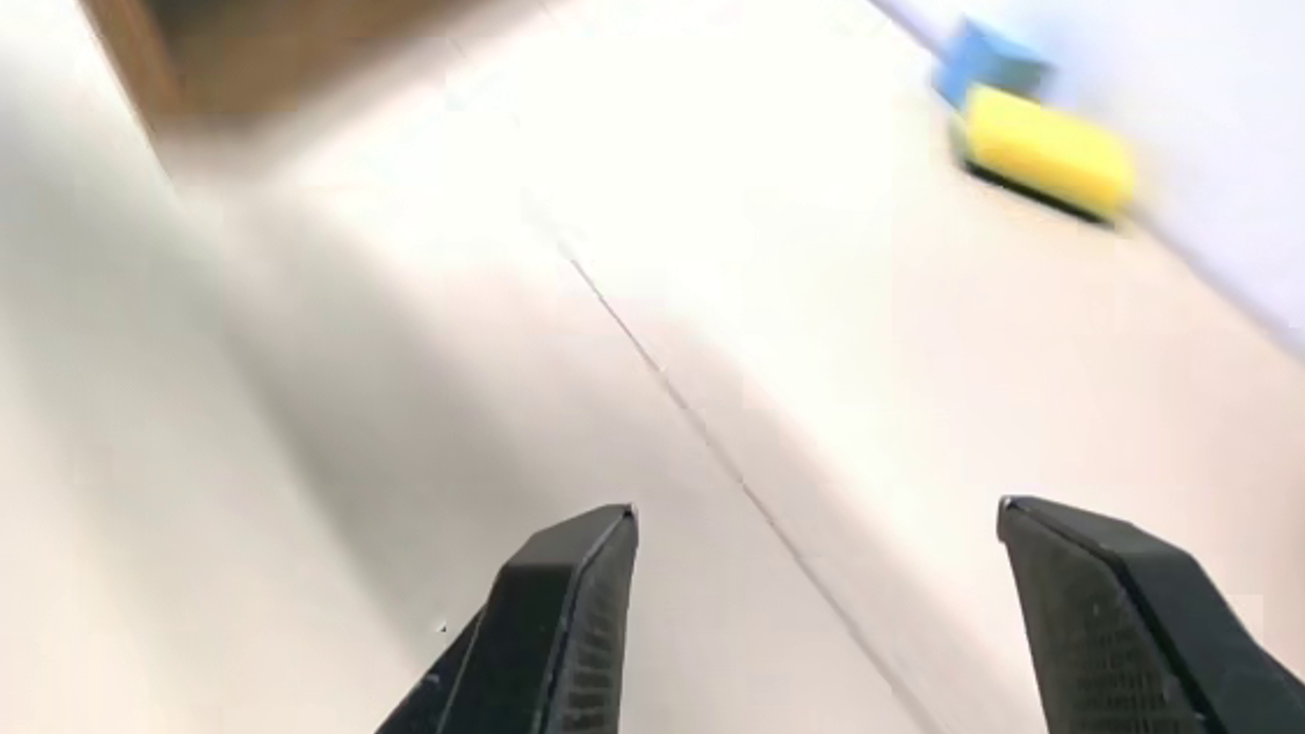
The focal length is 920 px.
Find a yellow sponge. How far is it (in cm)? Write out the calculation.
Pixel: (1025, 142)
Edges: (961, 116), (1133, 186)
Span in the image = √((1133 − 961)² + (186 − 116)²) = 186 px
Real span ≈ 10.8 cm
Depth = focal length × real span / span in the image = 920 × 10.8 / 186 = 53.4 cm
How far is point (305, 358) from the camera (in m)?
0.27
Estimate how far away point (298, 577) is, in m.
0.22
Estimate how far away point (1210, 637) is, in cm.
6.8
